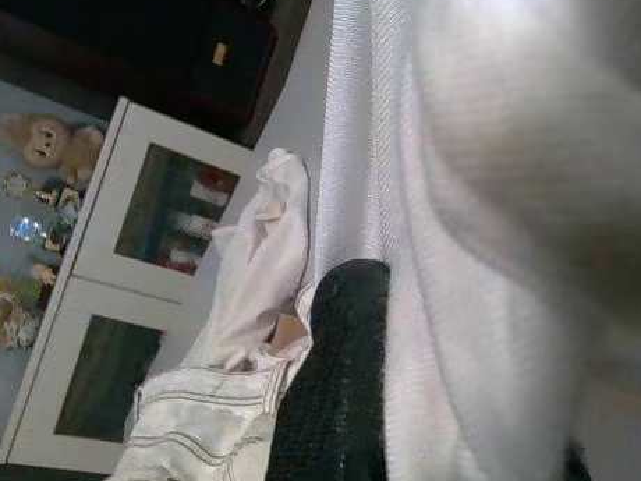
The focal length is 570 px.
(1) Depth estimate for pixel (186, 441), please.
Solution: I'd say 440 mm.
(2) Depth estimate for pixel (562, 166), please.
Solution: I'd say 66 mm.
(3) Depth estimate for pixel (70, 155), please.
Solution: I'd say 1457 mm.
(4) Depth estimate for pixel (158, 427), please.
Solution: I'd say 478 mm.
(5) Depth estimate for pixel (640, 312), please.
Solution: I'd say 77 mm.
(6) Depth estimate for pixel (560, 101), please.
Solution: I'd say 65 mm.
